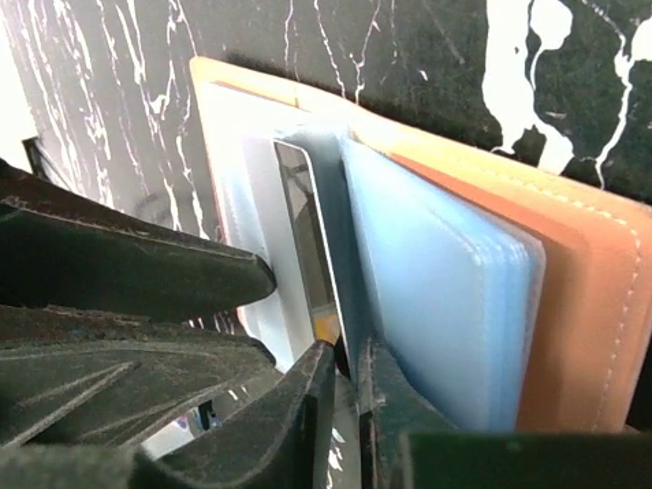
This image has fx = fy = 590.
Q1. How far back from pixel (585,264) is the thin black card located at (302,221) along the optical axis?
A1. My estimate is 65 mm.

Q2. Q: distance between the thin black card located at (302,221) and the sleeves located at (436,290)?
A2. The distance is about 56 mm.

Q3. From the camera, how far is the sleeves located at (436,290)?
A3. Approximately 105 mm.

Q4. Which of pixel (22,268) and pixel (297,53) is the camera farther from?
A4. pixel (22,268)

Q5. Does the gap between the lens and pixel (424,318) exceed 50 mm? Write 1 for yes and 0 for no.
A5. 1

